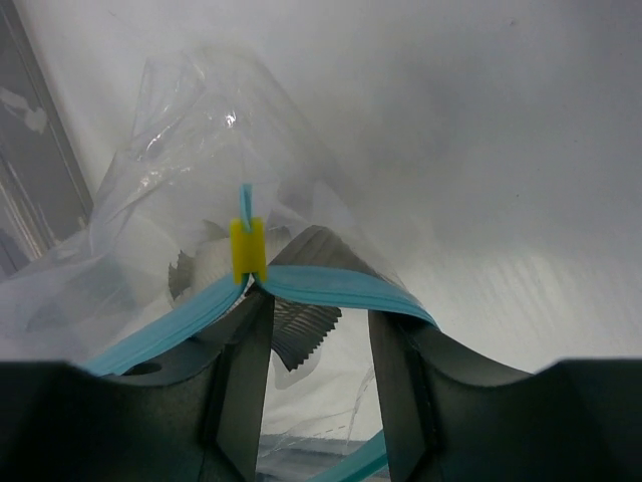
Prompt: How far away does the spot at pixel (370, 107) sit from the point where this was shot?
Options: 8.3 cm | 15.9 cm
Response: 15.9 cm

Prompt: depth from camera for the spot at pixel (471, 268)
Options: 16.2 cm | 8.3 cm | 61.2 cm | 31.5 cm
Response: 16.2 cm

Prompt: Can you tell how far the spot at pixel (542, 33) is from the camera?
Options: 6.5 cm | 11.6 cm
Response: 11.6 cm

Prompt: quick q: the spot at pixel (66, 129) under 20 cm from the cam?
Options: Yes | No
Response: No

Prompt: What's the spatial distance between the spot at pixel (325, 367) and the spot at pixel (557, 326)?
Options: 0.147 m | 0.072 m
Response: 0.147 m

